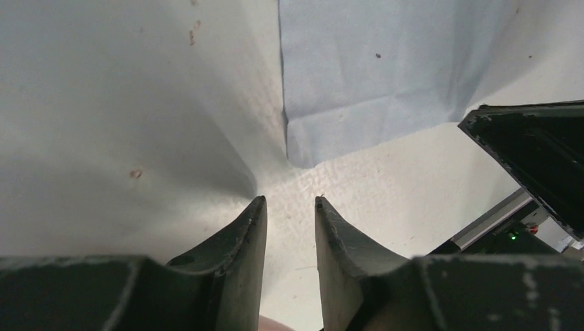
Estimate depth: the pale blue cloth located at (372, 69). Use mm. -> That's 142 millimeters.
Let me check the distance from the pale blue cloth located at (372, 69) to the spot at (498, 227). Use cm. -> About 31.3 centimeters, straight-line.
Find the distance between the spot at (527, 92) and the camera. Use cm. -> Estimated at 22.2 centimeters.
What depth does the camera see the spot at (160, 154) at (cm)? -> The spot at (160, 154) sits about 11.7 centimeters away.
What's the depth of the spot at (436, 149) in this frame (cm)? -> It's roughly 20.8 centimeters from the lens.
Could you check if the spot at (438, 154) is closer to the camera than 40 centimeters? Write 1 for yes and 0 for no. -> 1
